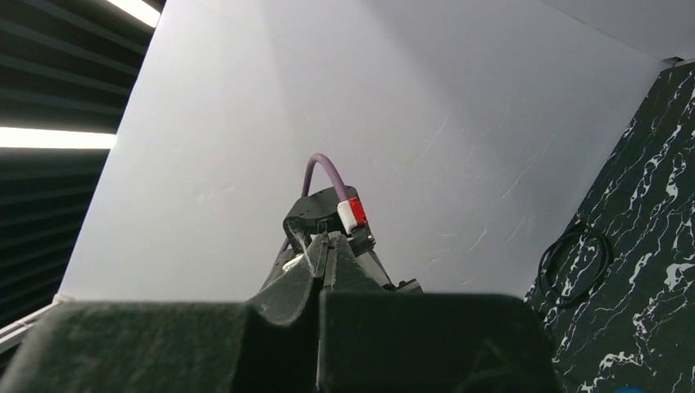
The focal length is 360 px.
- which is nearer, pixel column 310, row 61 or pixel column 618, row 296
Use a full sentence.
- Of pixel column 310, row 61 and pixel column 618, row 296, the lower depth value goes to pixel column 618, row 296.
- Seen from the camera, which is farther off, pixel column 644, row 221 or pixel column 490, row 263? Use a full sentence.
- Of pixel column 644, row 221 and pixel column 490, row 263, the more remote from the camera is pixel column 490, row 263.
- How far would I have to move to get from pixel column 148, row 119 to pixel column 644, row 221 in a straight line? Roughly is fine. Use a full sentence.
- The actual distance between pixel column 148, row 119 and pixel column 644, row 221 is close to 932 millimeters.
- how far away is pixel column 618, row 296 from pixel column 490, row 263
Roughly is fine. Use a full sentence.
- Taking depth into account, pixel column 490, row 263 and pixel column 618, row 296 are 244 millimeters apart.
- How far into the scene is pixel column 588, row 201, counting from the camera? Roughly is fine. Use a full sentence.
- The range from the camera to pixel column 588, row 201 is 699 millimeters.
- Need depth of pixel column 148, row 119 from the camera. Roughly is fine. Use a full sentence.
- Pixel column 148, row 119 appears at a camera distance of 749 millimeters.
